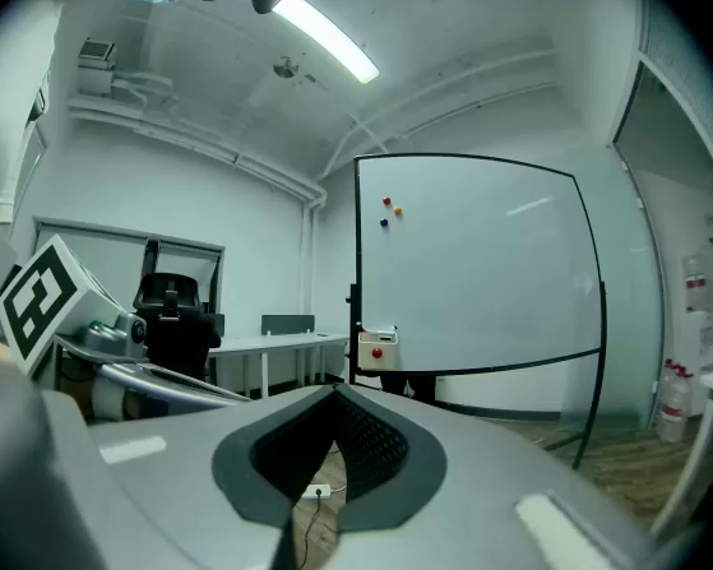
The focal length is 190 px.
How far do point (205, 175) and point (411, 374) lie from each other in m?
2.685

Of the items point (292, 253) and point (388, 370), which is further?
point (292, 253)

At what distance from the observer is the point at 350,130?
2.199m

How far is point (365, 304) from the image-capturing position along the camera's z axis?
0.675m

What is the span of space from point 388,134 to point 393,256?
2.221 metres

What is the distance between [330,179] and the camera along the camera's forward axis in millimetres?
2843

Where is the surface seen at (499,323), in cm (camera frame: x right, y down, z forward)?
(51.9, 13.1, 61.2)

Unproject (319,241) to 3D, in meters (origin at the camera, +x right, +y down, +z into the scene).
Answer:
(-0.553, -0.663, 2.835)

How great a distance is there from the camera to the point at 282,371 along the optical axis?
89.01 inches

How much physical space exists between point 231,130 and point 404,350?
9.465 feet

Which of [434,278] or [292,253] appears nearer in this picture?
[434,278]

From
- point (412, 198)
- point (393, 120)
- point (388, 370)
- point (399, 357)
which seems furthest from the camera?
point (393, 120)

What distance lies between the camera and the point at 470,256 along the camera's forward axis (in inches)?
25.84

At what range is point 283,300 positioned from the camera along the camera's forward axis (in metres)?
2.454

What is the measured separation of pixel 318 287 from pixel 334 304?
0.383 m

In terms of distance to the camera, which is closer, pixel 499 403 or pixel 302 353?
pixel 499 403

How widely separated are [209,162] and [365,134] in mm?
2029

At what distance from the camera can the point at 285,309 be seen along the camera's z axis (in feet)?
8.067

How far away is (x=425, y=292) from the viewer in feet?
2.153

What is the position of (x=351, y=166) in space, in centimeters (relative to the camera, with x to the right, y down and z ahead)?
(-4.6, -177.1, 262.9)

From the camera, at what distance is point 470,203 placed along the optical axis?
26.95 inches

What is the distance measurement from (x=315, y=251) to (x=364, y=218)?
7.303 ft

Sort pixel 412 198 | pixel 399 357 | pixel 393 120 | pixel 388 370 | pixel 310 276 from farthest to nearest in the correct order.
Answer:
1. pixel 310 276
2. pixel 393 120
3. pixel 412 198
4. pixel 399 357
5. pixel 388 370
